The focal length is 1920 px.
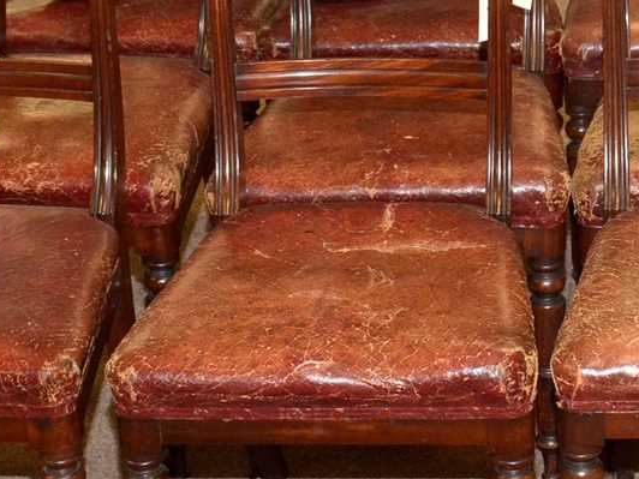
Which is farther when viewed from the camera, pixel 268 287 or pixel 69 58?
pixel 69 58

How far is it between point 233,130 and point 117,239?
208mm

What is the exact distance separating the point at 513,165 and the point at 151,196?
0.51 metres

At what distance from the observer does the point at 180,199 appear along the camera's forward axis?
2.77 m

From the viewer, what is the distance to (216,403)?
7.18 ft

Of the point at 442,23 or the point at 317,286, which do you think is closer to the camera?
the point at 317,286

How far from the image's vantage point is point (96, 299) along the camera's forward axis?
241 cm

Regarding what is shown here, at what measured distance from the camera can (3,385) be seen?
7.37 ft

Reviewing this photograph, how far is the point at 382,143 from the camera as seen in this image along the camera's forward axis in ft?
8.88

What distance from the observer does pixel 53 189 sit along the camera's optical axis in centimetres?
273

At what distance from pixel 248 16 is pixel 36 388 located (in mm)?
1104

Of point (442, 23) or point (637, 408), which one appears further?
point (442, 23)

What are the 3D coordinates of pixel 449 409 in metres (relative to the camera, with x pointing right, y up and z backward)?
(0.15, -0.19, -2.17)

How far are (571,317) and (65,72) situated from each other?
767 mm

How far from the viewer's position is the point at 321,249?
7.95ft

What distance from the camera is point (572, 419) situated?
2.17 metres

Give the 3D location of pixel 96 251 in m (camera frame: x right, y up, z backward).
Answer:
(-0.28, -0.02, -2.48)

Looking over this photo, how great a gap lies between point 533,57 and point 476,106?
8.2 inches

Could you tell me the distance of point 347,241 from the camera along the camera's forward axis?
2.44m

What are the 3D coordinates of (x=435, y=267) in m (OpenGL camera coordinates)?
(0.14, -0.03, -2.36)

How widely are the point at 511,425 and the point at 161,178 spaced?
0.76 meters
